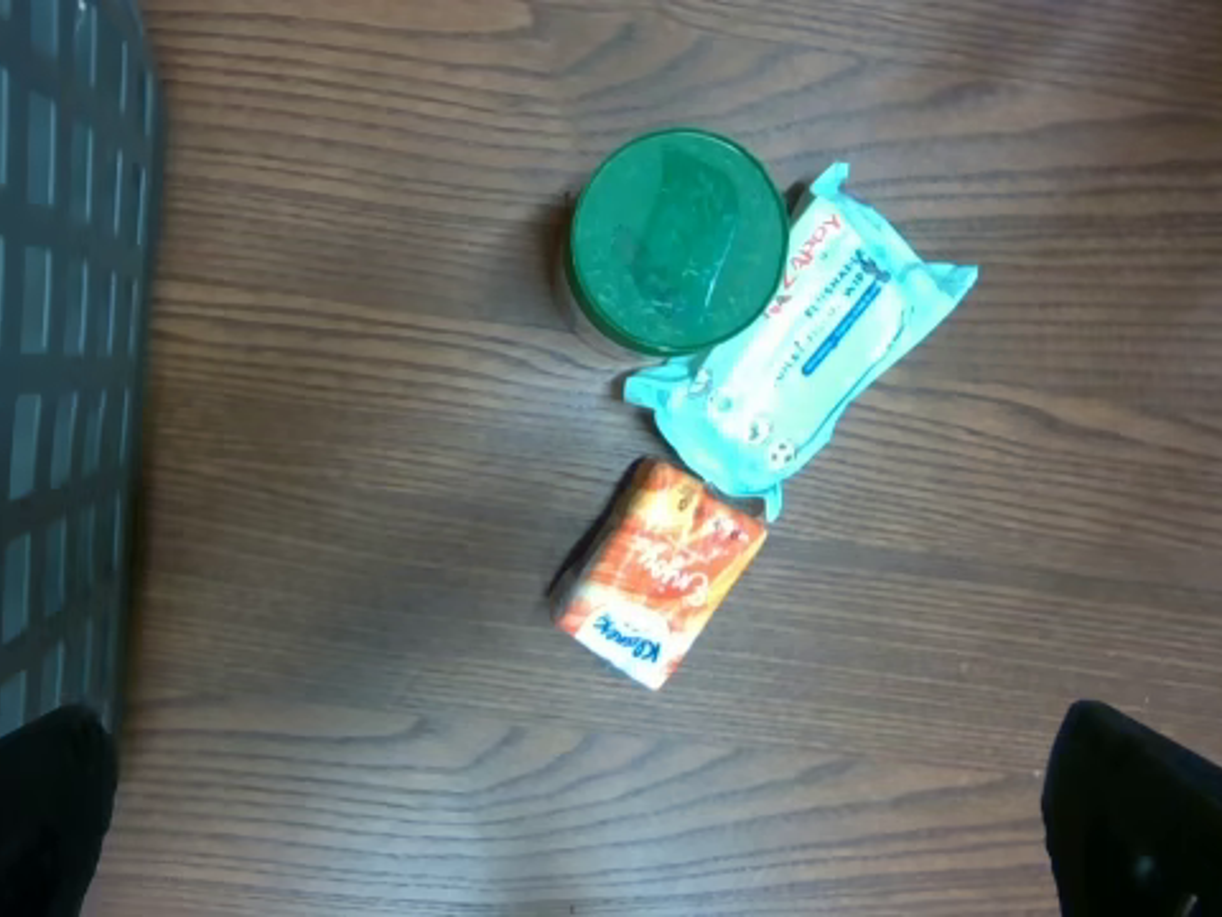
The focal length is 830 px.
the small orange packet located at [678, 543] measured width	2 inches
true length of the small orange packet located at [678, 543]	3 inches
